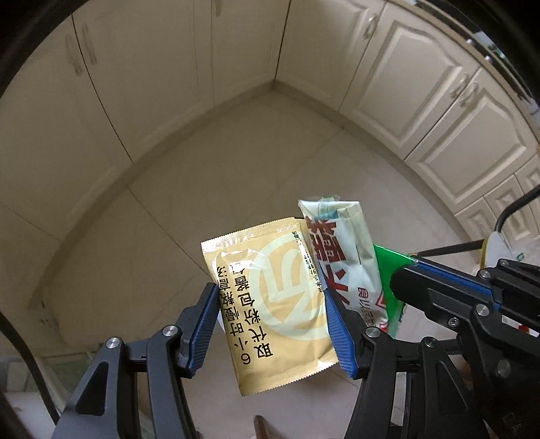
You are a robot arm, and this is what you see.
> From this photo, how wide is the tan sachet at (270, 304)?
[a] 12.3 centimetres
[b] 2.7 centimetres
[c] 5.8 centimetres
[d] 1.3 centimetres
c
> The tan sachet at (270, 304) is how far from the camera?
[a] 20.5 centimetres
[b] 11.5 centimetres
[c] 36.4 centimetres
b
